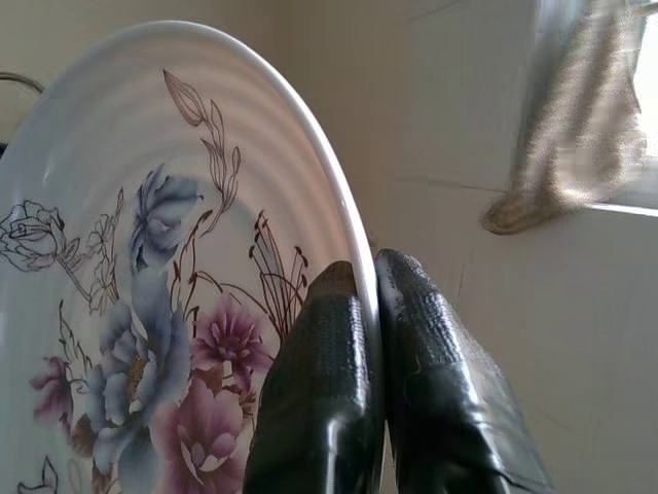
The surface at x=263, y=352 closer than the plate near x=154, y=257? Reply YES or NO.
YES
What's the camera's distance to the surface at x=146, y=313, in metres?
0.146 metres
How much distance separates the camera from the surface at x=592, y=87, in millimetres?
420 millimetres
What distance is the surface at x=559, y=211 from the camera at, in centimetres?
43.8 centimetres
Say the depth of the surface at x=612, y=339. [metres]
0.412 metres
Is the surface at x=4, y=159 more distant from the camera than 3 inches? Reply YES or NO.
YES
